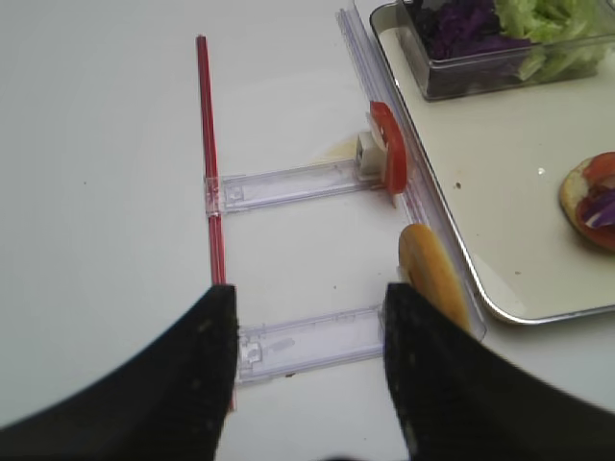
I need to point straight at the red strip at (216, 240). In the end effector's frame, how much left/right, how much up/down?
Left 73 millimetres, then down 95 millimetres
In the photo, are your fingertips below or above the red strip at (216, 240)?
Below
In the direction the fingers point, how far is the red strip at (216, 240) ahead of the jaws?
Around 247 millimetres
